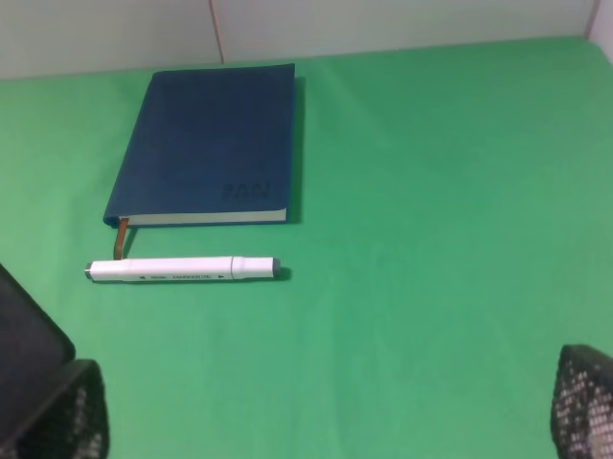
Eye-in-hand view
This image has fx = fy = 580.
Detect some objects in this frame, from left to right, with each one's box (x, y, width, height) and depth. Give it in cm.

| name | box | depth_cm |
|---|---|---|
| white marker pen | [85, 256, 196, 26] | 43.9 |
| dark blue notebook | [103, 64, 192, 164] | 54.4 |

